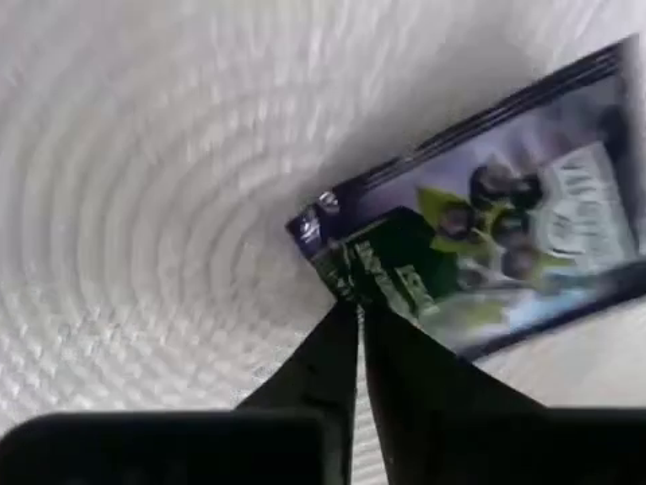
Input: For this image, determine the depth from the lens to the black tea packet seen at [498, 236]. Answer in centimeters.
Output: approx. 9.9 cm
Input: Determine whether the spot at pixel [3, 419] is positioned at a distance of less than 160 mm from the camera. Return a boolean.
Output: true
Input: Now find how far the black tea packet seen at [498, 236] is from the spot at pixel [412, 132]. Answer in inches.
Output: approx. 1.2 in
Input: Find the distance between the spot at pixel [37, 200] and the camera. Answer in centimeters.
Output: approx. 9.1 cm
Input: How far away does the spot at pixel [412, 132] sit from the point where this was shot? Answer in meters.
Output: approx. 0.098 m
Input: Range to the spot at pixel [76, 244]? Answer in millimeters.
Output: approx. 96 mm
